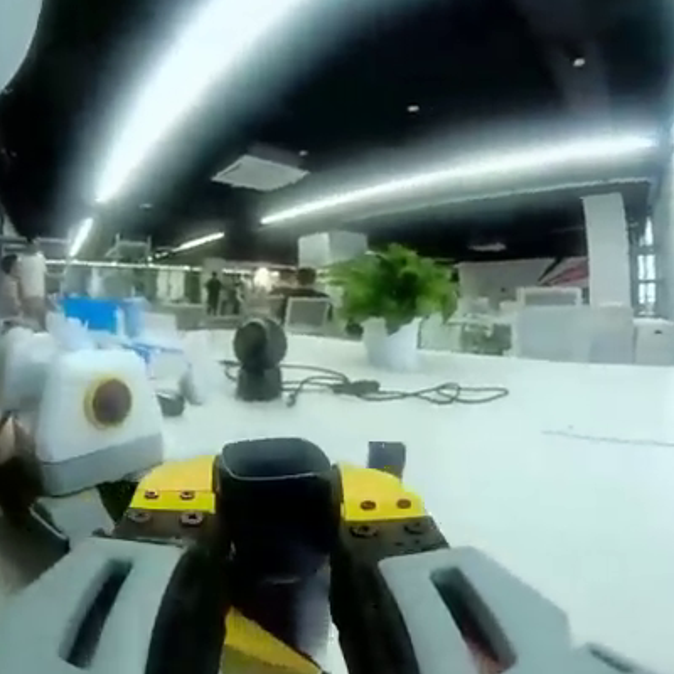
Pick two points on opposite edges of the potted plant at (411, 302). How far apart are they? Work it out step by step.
Real size ≈ 27.4 cm
Endpoints: (353, 324), (456, 285)
Size in pixels = √((456 − 353)² + (324 − 285)²) = 110 px
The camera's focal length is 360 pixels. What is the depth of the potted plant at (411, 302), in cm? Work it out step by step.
Depth = focal length × real size ÷ size in pixels = 360 × 27.4 ÷ 110 = 89.7 cm
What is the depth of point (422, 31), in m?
1.787
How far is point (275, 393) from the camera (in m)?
0.581
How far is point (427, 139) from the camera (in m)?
3.154
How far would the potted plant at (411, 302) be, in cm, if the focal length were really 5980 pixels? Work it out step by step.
Depth = focal length × real size ÷ size in pixels = 5980 × 27.4 ÷ 110 = 1489.6 cm
